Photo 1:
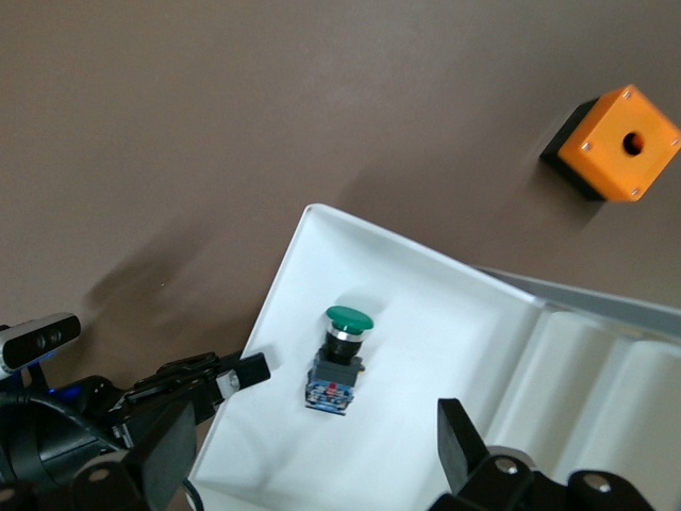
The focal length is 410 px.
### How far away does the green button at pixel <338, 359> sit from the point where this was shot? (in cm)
Approx. 32.0 cm.

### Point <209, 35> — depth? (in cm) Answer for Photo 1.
Approx. 37.6 cm.

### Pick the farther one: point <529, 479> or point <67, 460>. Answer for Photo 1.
Point <67, 460>.

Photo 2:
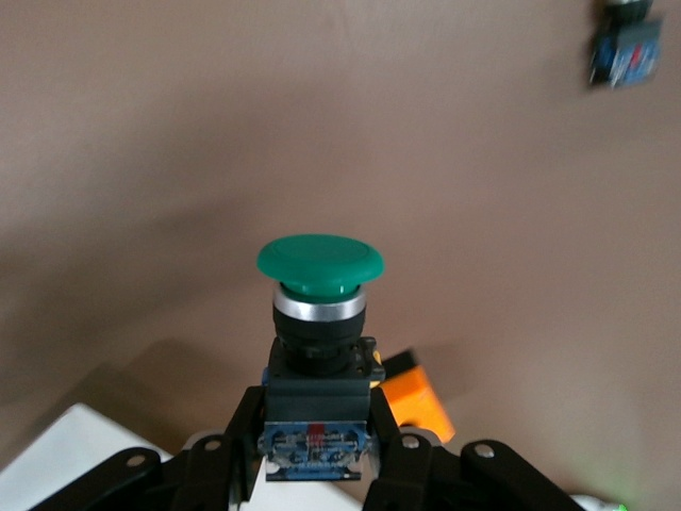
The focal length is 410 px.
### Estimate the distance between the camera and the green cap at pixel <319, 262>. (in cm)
Approx. 11.9 cm.

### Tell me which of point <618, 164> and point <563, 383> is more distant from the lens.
Point <563, 383>.

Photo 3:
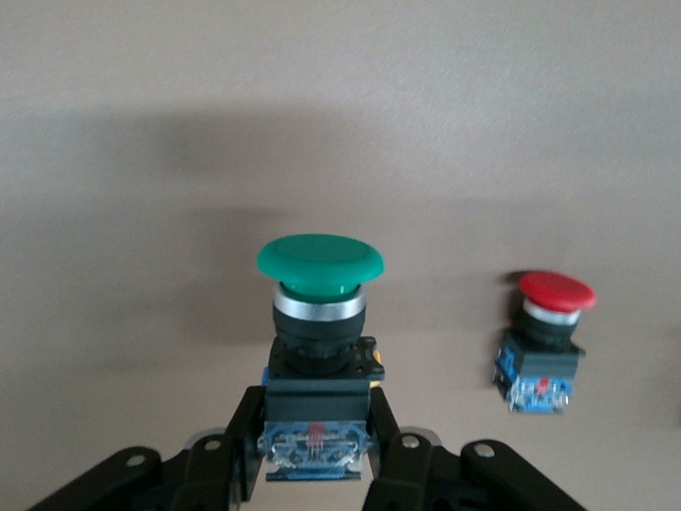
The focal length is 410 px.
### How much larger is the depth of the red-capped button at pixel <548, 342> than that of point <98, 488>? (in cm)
Approx. 12.3 cm.

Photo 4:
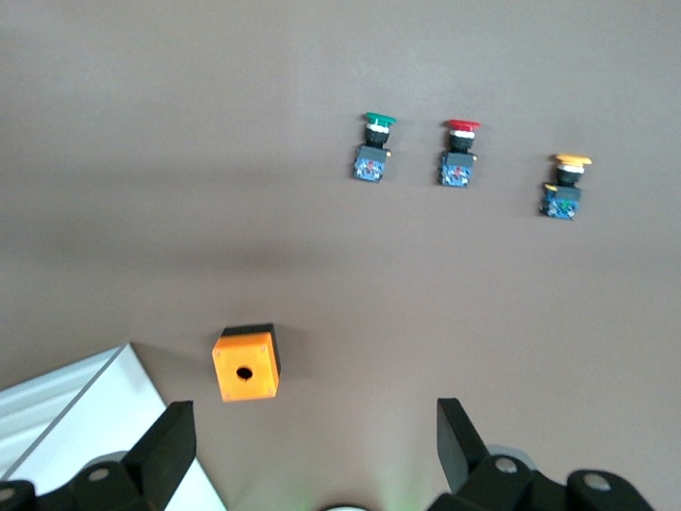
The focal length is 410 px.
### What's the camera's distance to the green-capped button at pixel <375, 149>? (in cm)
Approx. 48.5 cm.

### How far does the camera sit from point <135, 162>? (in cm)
Approx. 51.1 cm.

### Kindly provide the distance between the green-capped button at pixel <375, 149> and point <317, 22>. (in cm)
Approx. 15.7 cm.

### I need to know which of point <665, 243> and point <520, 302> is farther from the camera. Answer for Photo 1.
Point <665, 243>.

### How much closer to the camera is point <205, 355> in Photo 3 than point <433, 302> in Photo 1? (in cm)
11.6 cm.

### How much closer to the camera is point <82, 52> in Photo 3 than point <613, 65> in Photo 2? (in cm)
11.5 cm.

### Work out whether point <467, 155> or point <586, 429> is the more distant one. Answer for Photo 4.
Point <586, 429>.

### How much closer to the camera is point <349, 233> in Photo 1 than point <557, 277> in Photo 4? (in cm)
22.6 cm.

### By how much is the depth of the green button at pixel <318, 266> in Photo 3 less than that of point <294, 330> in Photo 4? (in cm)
46.6 cm.

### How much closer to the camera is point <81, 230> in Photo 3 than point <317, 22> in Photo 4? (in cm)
25.1 cm.

